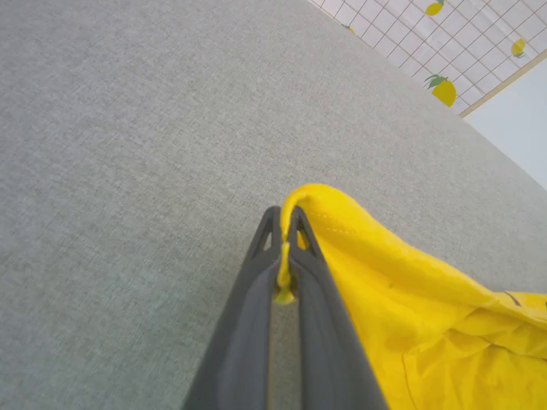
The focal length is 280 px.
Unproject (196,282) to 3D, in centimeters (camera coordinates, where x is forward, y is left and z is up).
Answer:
(15.1, 4.2, -4.1)

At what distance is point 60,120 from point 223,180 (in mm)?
97

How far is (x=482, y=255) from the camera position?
0.253 meters

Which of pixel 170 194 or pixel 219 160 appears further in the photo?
pixel 219 160

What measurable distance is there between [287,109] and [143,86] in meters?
0.107

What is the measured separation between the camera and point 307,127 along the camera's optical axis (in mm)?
226

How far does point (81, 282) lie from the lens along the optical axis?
13.1 cm

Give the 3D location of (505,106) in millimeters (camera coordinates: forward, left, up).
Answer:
(915, -797, 338)

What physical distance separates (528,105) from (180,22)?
1158 mm

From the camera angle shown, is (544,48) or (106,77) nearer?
(106,77)

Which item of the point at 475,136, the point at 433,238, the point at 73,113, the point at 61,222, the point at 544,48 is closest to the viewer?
the point at 61,222

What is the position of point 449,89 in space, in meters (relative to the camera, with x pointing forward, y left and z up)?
(0.810, -0.530, 0.351)

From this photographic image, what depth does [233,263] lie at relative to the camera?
0.161 meters

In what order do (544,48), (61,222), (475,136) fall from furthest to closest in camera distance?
(544,48) → (475,136) → (61,222)

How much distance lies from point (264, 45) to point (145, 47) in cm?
10.6

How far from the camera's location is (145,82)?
18.3cm

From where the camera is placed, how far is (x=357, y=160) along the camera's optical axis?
0.762 feet

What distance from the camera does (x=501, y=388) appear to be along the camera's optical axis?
0.617ft

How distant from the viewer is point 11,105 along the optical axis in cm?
14.3

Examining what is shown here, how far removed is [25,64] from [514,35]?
0.975 meters

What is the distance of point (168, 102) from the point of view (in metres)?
0.184

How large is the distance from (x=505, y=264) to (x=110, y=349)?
0.330 meters
